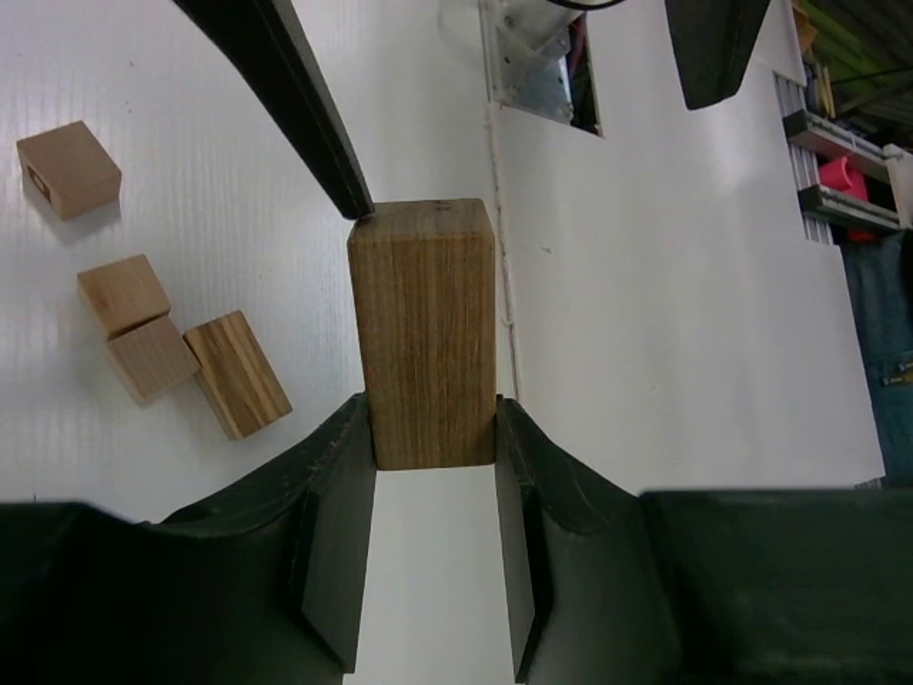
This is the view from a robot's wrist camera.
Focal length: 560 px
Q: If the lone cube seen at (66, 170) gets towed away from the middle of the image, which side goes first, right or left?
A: left
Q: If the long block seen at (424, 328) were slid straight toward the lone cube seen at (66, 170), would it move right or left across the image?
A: left
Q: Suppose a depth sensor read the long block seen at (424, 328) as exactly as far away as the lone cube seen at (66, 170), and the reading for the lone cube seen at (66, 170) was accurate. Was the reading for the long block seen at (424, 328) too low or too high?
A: too high
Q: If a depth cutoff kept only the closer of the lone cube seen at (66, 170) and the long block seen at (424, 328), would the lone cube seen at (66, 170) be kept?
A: no
